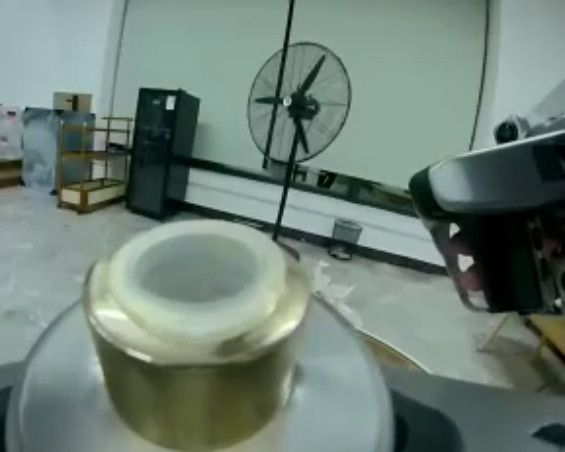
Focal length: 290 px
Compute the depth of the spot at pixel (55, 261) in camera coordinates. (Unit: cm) ~126.5cm
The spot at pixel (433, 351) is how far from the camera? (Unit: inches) ~59.5in
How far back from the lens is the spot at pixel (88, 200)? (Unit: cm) ~199.9cm
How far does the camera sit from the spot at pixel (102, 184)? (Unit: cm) ~230.4cm
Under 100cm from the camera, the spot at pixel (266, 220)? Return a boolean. false
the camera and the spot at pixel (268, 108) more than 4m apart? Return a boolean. false
